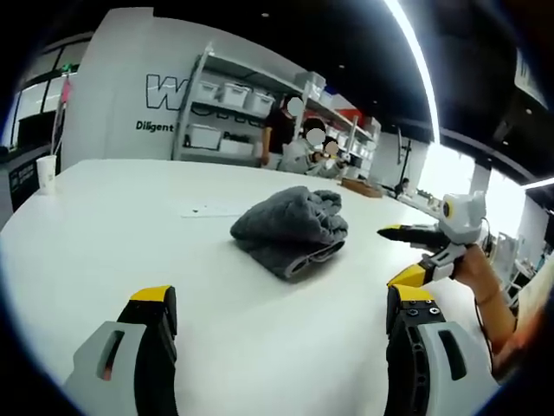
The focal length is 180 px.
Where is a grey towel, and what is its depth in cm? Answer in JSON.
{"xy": [291, 230], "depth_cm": 21.1}
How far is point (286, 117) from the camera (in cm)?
200.7
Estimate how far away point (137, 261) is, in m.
0.16
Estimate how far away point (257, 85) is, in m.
2.38
